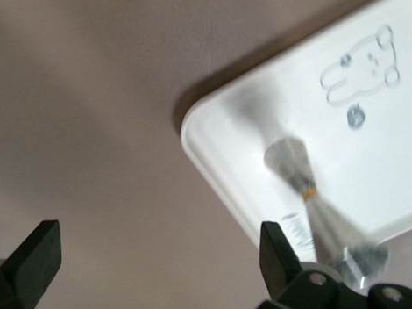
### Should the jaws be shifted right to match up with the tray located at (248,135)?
yes

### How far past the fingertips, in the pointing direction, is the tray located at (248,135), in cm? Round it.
14

